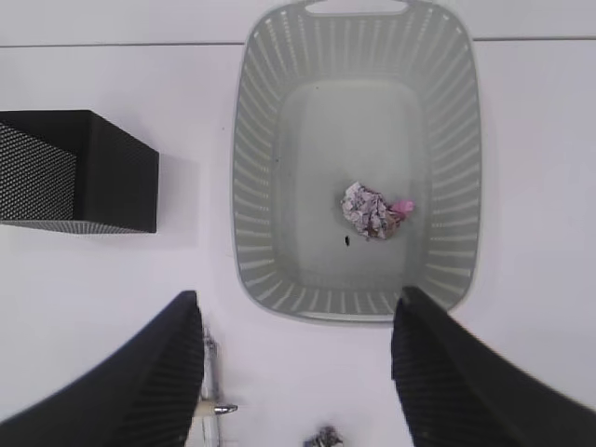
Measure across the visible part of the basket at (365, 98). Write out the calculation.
Actual size ≈ 15.8 cm
Opposite edges: (233, 161), (480, 161)
Apparent size = 480 - 233 = 247 px
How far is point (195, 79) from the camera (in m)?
0.402
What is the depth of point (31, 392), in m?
0.378
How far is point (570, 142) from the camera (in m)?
0.370
